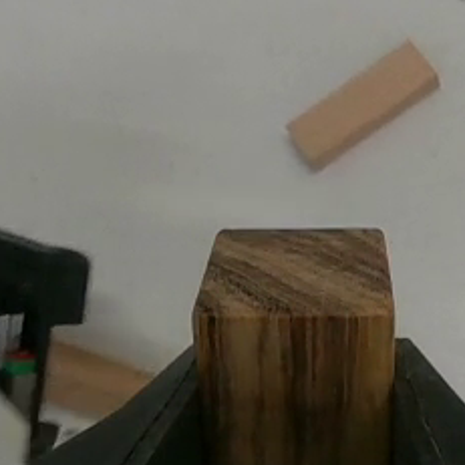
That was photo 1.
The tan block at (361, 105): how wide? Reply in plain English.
Around 2.8 cm, I'd say.
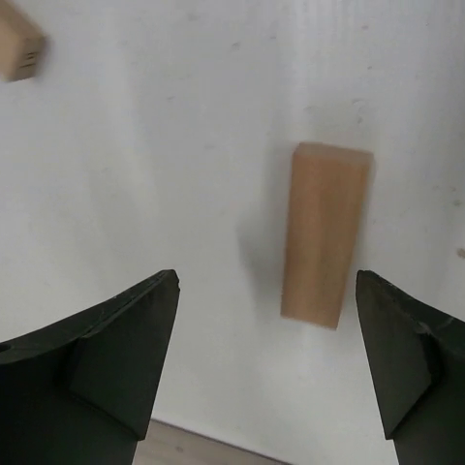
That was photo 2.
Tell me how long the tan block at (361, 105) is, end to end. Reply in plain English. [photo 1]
I'd put the tan block at (361, 105) at 7.7 cm.
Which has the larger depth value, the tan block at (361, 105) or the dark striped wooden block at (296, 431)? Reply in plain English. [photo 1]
The tan block.
